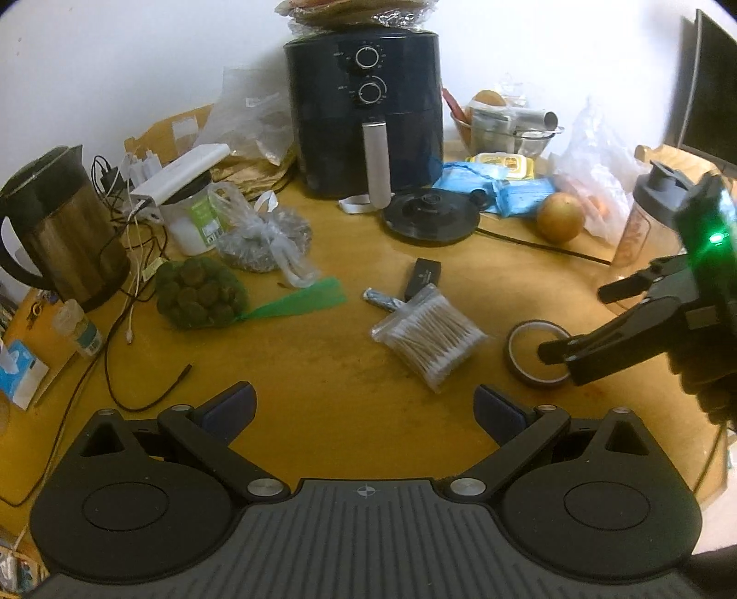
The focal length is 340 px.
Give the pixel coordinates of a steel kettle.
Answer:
(60, 225)

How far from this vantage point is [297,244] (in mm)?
470

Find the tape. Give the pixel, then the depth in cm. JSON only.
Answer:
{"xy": [529, 364], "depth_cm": 32.6}

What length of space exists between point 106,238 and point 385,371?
1.619ft

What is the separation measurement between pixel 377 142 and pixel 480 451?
394mm

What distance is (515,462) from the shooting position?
6.5 centimetres

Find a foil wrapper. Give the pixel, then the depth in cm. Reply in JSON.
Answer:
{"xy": [382, 298], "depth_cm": 39.3}

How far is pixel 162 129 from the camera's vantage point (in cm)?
69.4

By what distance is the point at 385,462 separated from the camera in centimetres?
27.7

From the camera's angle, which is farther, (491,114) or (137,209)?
(491,114)

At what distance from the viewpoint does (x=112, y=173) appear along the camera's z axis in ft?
2.092

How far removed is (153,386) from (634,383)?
1.825ft

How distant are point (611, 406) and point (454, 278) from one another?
0.248m

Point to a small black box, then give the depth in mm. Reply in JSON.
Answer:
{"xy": [423, 277], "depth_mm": 402}

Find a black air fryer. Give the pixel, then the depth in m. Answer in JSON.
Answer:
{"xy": [364, 110], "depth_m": 0.433}

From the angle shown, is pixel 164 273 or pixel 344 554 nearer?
pixel 344 554

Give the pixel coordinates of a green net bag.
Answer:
[200, 293]

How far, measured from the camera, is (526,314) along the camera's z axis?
1.219 feet

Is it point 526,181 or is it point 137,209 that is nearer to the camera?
point 137,209

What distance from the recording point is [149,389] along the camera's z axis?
33.7 centimetres

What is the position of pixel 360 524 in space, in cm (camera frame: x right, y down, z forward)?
(-0.1, 3.6, 4.8)

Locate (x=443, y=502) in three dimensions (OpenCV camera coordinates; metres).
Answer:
(0.014, 0.036, 0.054)

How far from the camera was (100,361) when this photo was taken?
0.366 m
